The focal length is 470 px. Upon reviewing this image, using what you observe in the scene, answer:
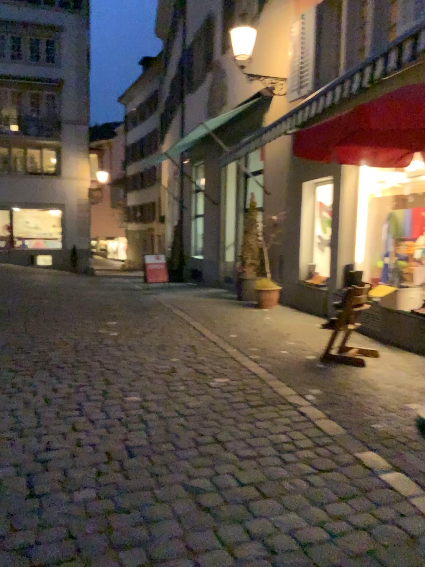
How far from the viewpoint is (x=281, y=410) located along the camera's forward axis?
350cm

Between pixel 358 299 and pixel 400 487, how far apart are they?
8.10 ft

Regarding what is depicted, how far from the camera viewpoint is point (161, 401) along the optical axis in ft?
11.9

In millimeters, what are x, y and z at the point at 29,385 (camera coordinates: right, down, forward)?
(-1488, 879, 3850)

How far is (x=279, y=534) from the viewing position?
6.74ft

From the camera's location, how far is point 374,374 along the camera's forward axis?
4242 mm

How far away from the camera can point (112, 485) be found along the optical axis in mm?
2402

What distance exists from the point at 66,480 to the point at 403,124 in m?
2.46

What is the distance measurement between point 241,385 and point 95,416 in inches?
51.8

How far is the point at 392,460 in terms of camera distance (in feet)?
8.88

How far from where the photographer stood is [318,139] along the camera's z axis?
2.91 meters

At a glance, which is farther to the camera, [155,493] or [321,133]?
[321,133]

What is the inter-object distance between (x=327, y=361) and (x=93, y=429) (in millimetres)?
2503

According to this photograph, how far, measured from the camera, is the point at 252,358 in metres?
4.86

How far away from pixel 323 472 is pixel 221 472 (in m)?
0.56

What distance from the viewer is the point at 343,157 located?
148 inches

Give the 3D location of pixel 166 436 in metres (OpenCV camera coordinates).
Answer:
(-0.29, 1.01, 3.00)

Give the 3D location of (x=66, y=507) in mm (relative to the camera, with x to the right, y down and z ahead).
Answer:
(-679, 1075, 2213)

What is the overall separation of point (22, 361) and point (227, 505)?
2958 millimetres
